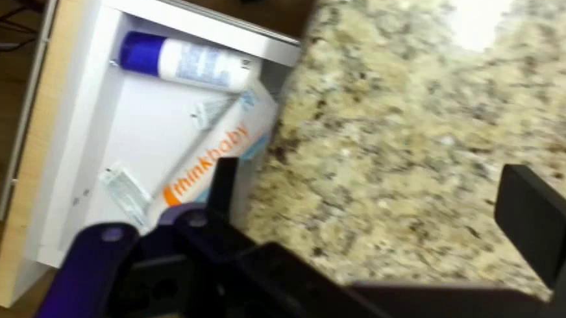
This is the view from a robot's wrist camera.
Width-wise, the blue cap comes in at thirty-three millimetres.
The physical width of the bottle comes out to thirty-six millimetres.
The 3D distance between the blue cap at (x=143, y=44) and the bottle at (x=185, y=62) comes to thirty-eight millimetres.
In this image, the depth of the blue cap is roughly three hundred ninety-five millimetres.
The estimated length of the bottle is one hundred seventeen millimetres.
